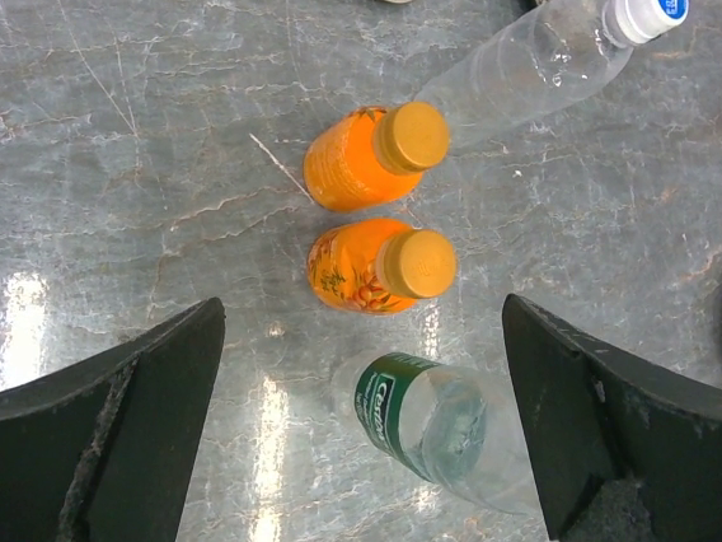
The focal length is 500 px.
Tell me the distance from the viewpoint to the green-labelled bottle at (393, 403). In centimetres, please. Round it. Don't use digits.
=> Twenty-eight centimetres
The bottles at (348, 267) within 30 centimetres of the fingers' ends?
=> Yes
